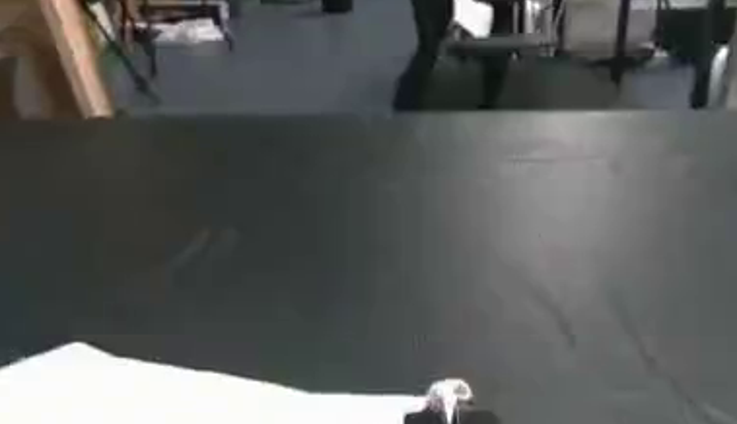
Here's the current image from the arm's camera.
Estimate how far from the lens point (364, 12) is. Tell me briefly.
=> It's about 521 cm away.
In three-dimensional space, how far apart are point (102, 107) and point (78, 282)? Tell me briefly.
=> Roughly 95 cm.
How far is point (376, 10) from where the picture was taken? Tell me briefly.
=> 527 cm, roughly.
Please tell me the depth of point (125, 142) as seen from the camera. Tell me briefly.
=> 51 cm or so.
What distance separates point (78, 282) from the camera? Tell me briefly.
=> It's roughly 33 cm from the lens.
